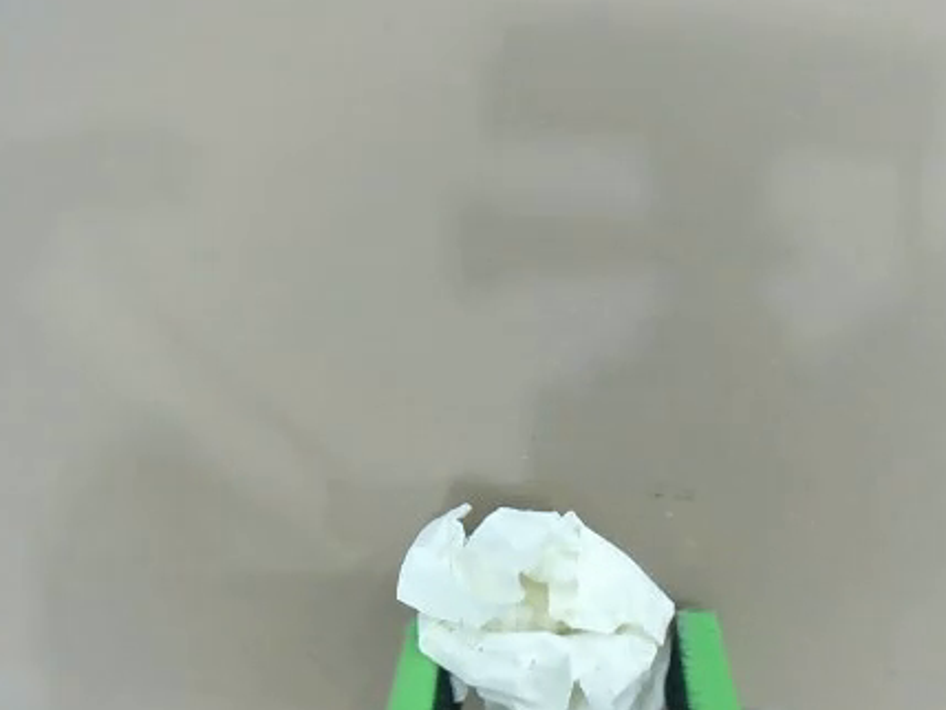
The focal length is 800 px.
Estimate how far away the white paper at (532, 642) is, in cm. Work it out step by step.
Physical span ≈ 4.1 cm
Opposite edges: (419, 636), (663, 649)
Span in the image = sqrt((663 - 419)^2 + (649 - 636)^2) = 244 px
Distance from the camera = focal length * physical span / span in the image = 800 * 4.1 / 244 = 13.4 cm
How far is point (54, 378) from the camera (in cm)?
15.7
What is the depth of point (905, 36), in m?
0.121
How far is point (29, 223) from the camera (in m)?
0.148
